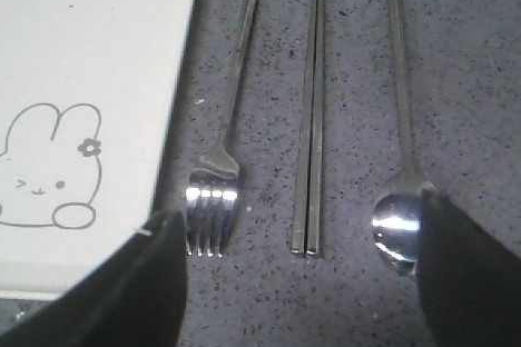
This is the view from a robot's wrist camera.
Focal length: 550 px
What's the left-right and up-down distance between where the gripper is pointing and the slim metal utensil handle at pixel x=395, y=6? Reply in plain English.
Correction is 0.059 m right and 0.004 m up.

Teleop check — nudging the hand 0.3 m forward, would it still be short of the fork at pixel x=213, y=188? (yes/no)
No

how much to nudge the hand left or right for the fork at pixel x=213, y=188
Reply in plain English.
Roughly 0.045 m left for the fork at pixel x=213, y=188.

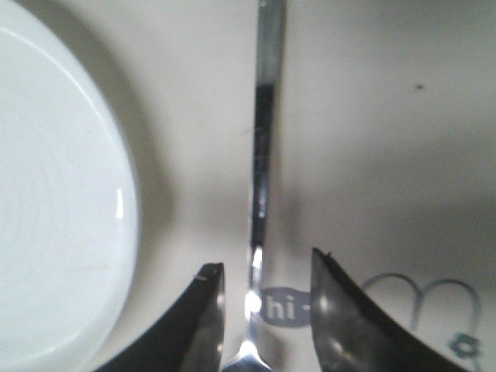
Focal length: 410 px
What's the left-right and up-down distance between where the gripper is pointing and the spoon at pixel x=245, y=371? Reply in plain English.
Correction is 0.010 m left and 0.060 m down.

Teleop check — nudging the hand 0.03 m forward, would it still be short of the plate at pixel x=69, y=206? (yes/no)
Yes

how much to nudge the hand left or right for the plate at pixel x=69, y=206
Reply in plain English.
Roughly 0.086 m left for the plate at pixel x=69, y=206.

